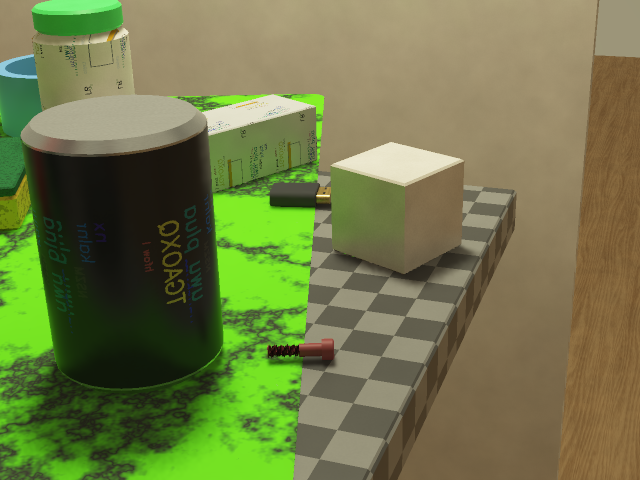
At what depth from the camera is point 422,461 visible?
3.817 ft

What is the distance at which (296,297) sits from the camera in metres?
0.480

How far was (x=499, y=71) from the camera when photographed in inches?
37.41

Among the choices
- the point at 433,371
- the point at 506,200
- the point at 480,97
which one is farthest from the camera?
the point at 480,97

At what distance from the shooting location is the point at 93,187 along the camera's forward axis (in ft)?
1.187

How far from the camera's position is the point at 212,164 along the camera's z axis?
2.007 ft

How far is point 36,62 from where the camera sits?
0.610m

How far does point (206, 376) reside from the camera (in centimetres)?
41.3

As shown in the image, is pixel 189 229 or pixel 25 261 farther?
pixel 25 261

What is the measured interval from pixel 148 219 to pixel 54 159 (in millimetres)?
41

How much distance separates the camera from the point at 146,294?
382 mm

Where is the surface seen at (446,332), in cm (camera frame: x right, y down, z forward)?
(5.9, 4.3, 45.1)

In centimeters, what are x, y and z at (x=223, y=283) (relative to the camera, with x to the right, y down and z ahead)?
(-5.0, 2.2, 49.7)

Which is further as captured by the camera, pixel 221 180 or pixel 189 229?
pixel 221 180

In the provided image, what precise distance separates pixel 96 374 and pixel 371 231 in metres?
0.173

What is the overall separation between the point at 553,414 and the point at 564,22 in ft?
1.423

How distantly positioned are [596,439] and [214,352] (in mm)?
1569

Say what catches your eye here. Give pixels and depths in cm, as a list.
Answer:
- can [126,239]: 37.1 cm
- plug [299,195]: 58.7 cm
